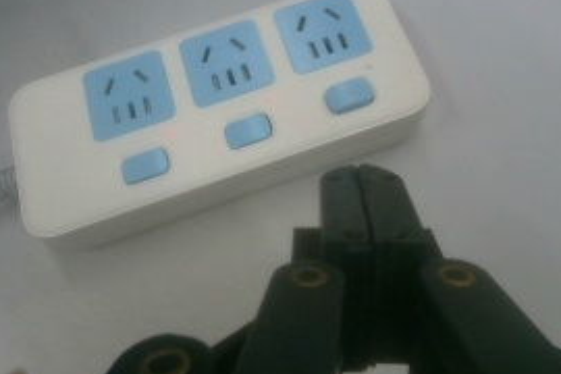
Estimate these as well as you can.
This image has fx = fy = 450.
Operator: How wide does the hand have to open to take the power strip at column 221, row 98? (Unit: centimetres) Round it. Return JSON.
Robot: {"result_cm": 7}
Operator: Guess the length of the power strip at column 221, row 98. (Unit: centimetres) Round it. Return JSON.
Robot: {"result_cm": 16}
